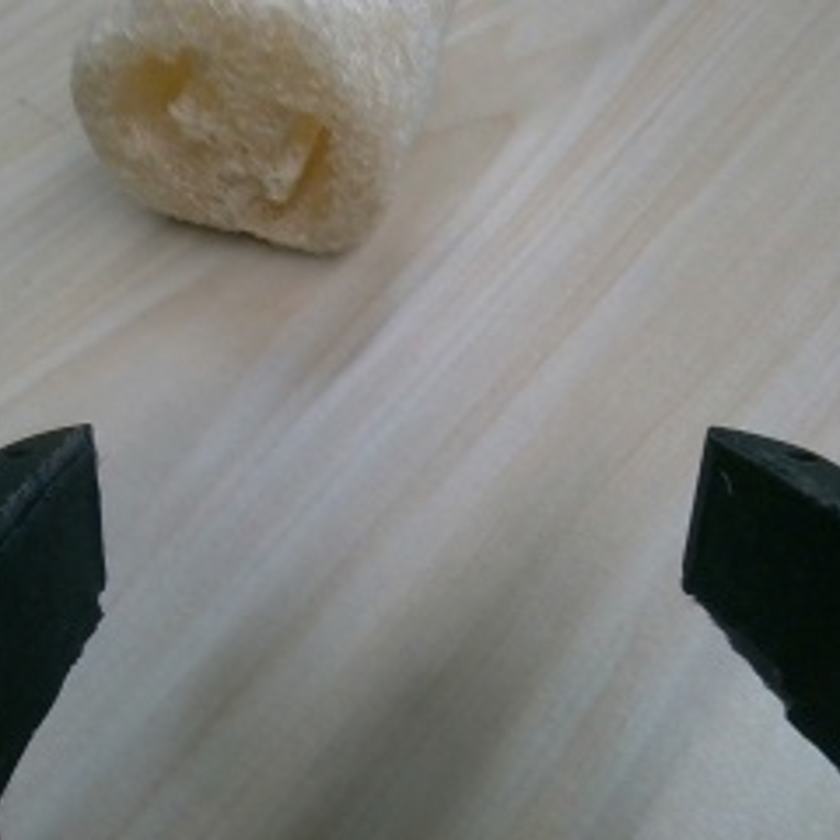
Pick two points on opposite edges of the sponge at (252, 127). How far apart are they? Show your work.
Actual size ≈ 6.3 cm
Opposite edges: (85, 127), (414, 127)
Size in the image = 414 − 85 = 329 px
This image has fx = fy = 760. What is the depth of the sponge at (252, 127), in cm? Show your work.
Depth = focal length × actual size ÷ size in the image = 760 × 6.3 ÷ 329 = 14.6 cm
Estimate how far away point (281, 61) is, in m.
0.123
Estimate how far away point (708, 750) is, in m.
0.124
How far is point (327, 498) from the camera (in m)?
0.145
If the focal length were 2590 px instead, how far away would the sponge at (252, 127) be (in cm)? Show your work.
Depth = focal length × actual size ÷ size in the image = 2590 × 6.3 ÷ 329 = 49.6 cm
